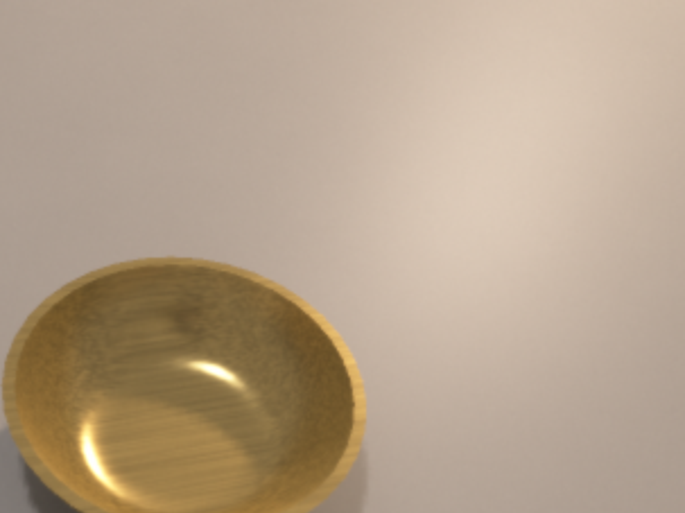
**Question:** Tell me how far it is between the spot at (191,444) and the bowl near (184,401).
**Answer:** about 1.4 cm

**Question:** Let me know the depth of the bowl near (184,401).
**Answer:** about 26.2 cm

**Question:** Is the camera more than 30 cm away from the spot at (380,1)?
**Answer:** yes

**Question:** How far away from the viewer does the spot at (503,437) sit?
**Answer:** about 28.2 cm

**Question:** is the spot at (482,367) closer than 20 cm to the camera
**Answer:** no

**Question:** Estimate depth: the spot at (202,272).
**Answer:** about 26.9 cm

**Question:** If I'm looking through this camera, how far away is the spot at (647,498)?
**Answer:** about 27.7 cm

**Question:** Depth check: which is nearer the camera, the spot at (392,301) or the spot at (191,444)?
**Answer:** the spot at (191,444)

